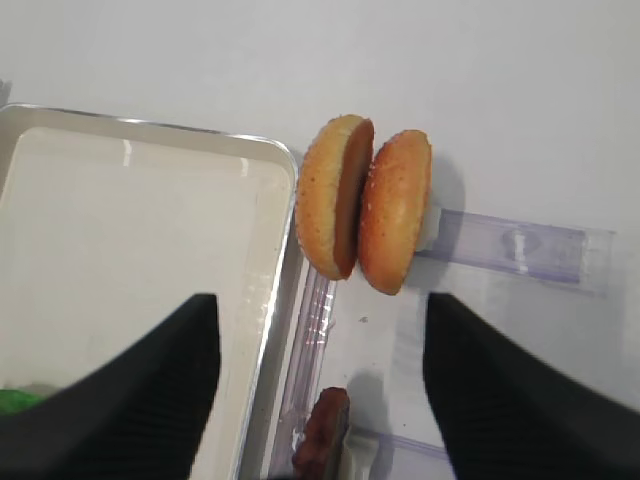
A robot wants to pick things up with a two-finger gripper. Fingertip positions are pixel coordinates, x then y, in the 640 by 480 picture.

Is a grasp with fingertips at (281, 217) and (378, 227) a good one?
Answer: No

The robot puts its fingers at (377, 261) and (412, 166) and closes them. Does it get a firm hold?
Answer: No

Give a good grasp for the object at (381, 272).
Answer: [[344, 207], [447, 220]]

